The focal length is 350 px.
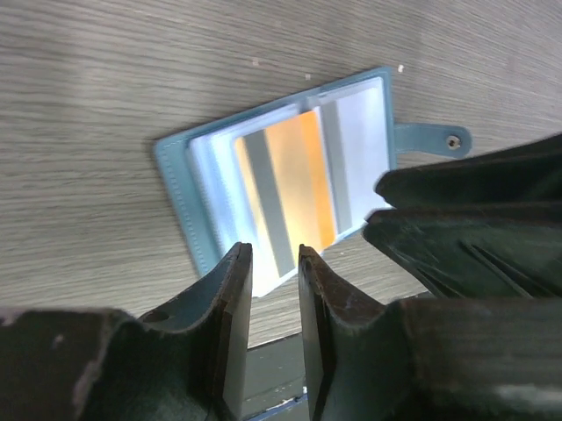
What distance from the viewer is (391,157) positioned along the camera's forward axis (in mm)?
241

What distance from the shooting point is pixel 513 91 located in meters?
0.33

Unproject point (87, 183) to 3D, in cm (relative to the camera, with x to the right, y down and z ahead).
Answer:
(-8.3, -1.2, 14.7)

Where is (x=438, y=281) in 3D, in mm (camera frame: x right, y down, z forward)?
(62, 27, 136)

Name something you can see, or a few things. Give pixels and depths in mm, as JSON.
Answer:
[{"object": "closing strap", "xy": [432, 139], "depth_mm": 222}]

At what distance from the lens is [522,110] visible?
0.35 metres

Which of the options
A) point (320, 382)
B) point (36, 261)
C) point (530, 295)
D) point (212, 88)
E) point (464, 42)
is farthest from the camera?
point (464, 42)

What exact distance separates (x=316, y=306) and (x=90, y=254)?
0.389 feet

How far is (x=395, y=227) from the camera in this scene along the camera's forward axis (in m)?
0.13

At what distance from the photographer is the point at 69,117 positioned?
0.449 ft

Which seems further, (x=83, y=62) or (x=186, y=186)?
(x=186, y=186)

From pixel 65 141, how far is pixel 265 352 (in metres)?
0.17

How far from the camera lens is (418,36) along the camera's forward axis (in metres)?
0.23

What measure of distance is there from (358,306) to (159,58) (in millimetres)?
133

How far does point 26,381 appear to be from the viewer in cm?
3.0

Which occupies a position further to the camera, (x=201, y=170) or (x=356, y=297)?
(x=201, y=170)

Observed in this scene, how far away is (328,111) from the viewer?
0.20 m

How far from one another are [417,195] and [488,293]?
0.06 metres
